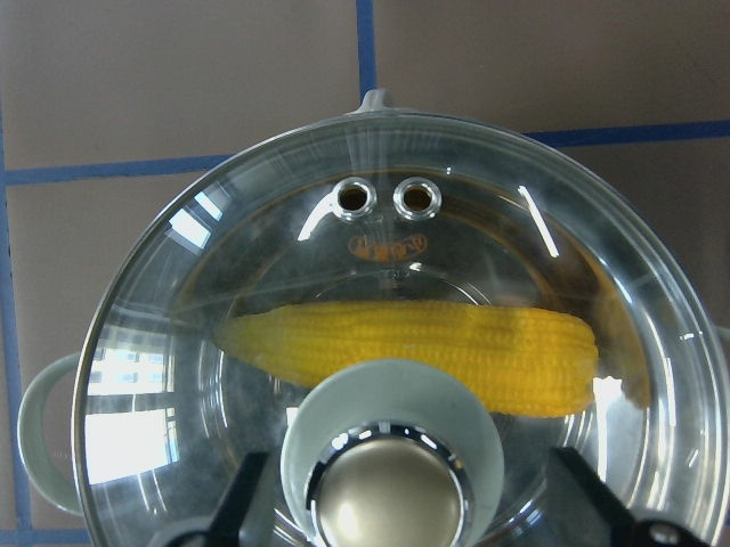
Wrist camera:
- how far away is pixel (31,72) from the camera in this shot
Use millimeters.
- Around 337 millimetres.
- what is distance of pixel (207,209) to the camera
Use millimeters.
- Roughly 203 millimetres.
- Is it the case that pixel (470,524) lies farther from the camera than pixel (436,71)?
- nope
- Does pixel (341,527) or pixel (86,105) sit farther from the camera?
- Pixel (86,105) sits farther back.
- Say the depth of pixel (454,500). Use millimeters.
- Pixel (454,500) sits about 137 millimetres away.
